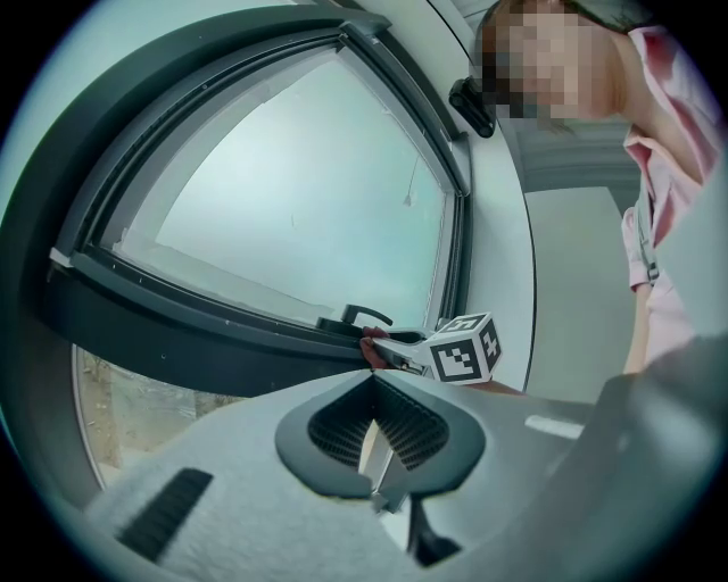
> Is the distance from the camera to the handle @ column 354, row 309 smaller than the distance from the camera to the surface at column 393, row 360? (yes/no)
No
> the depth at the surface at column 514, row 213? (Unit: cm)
58.8 cm
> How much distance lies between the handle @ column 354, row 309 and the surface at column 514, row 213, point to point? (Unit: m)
0.810 m
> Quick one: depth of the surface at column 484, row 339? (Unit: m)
0.170 m
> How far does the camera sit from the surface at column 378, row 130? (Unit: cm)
41.4 cm
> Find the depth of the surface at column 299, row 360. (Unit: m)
0.221 m
